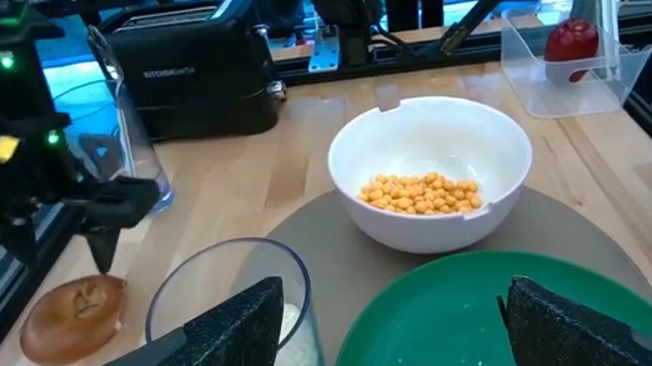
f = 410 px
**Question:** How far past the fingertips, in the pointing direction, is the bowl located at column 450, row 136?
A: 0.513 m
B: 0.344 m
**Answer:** B

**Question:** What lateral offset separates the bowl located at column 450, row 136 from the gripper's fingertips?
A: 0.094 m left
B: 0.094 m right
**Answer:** B

